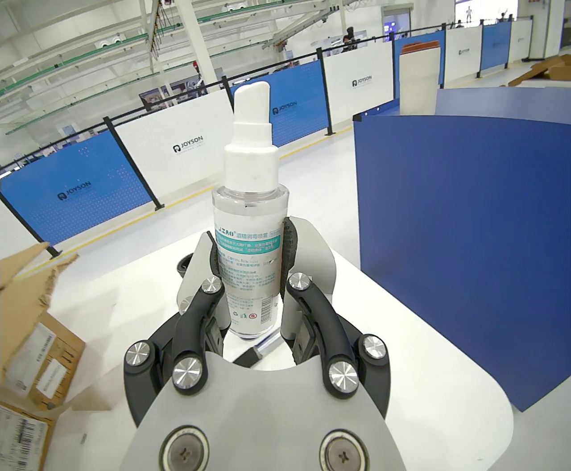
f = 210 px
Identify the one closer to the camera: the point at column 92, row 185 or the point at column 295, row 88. the point at column 92, row 185
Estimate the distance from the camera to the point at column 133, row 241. 2.16 meters
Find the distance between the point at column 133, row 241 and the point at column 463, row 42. 6.42 meters
